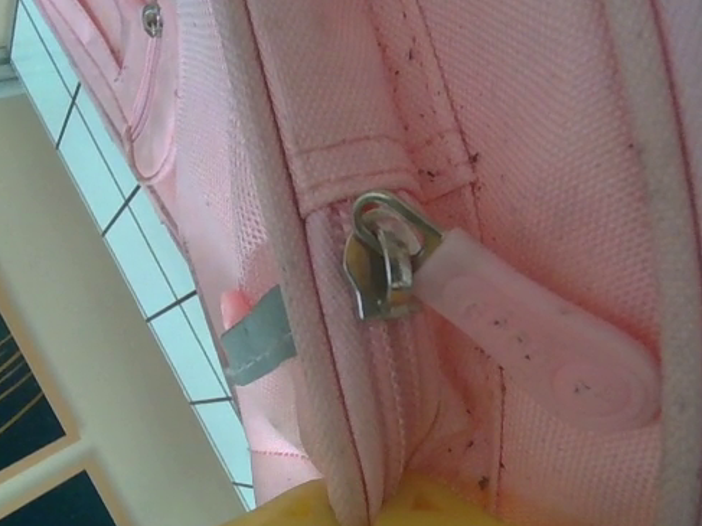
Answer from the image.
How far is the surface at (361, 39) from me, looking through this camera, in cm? The surface at (361, 39) sits about 8.2 cm away.
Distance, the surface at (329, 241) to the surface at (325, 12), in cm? Looks like 3.2 cm.
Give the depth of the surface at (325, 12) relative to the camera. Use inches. It's about 3.2 in away.
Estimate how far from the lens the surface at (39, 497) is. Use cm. The depth is 57.2 cm.
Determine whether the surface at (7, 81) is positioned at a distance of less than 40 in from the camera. yes
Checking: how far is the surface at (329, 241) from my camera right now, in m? Looks like 0.074 m.
